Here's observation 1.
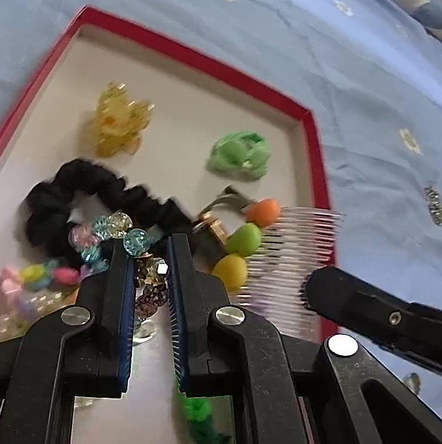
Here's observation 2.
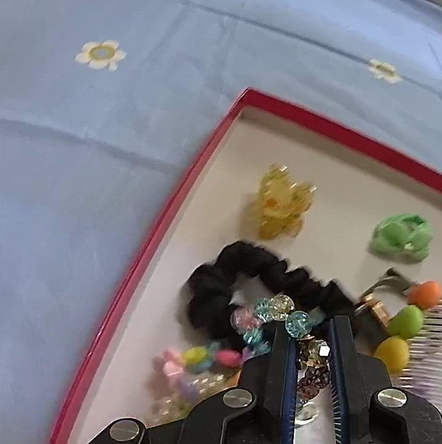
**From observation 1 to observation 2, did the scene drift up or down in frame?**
Down

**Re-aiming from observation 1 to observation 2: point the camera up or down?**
Up

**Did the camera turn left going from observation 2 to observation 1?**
No

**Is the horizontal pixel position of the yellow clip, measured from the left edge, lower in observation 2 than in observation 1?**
No

